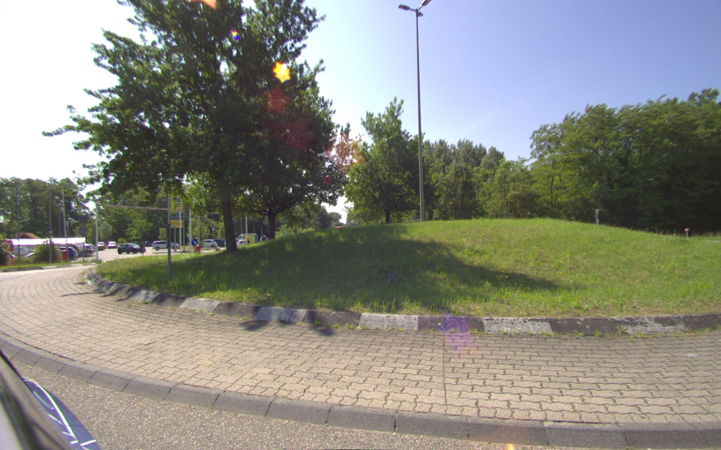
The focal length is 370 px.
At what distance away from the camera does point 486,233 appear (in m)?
10.8

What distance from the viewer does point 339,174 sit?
22.0m

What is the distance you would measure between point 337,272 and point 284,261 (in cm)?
224

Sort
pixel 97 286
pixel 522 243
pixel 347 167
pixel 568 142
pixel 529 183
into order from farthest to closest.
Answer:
pixel 568 142, pixel 529 183, pixel 347 167, pixel 522 243, pixel 97 286

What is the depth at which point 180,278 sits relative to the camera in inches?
327

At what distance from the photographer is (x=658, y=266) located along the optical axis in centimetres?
800

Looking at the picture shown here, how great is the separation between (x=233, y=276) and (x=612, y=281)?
791 cm

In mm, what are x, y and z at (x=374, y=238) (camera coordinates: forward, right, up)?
(11225, 577, -440)

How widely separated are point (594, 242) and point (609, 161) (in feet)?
129

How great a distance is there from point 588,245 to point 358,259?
19.0 feet

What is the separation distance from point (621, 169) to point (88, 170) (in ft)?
144

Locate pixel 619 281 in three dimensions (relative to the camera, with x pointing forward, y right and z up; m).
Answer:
(7.15, 5.05, -1.08)

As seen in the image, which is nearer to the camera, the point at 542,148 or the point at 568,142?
the point at 568,142

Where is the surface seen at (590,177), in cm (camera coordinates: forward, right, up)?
(3838, 2418, 455)

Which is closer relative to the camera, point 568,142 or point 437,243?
point 437,243

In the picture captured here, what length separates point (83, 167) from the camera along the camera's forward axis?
34.1ft

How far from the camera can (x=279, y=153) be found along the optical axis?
36.0 feet

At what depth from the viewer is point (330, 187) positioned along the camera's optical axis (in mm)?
21320

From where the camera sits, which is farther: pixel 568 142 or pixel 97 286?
pixel 568 142

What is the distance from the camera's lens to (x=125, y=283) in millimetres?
7833

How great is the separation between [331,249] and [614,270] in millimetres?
6573

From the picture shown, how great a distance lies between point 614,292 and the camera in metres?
5.73

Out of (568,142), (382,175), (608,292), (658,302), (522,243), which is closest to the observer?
(658,302)
